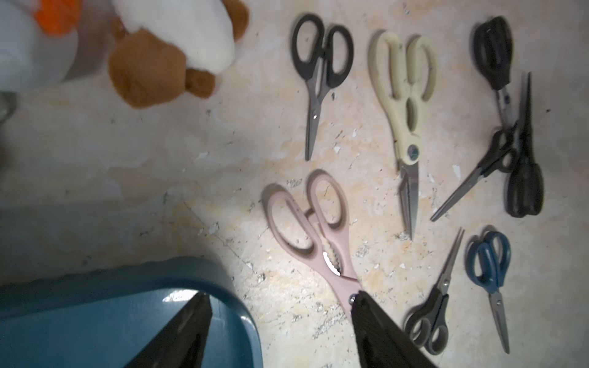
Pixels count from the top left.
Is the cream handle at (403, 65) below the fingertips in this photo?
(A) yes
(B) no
B
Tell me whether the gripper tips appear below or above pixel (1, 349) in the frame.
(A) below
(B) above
B
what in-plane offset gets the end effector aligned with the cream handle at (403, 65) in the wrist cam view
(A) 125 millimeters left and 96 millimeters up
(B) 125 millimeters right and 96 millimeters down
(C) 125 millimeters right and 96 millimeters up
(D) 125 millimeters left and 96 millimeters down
C
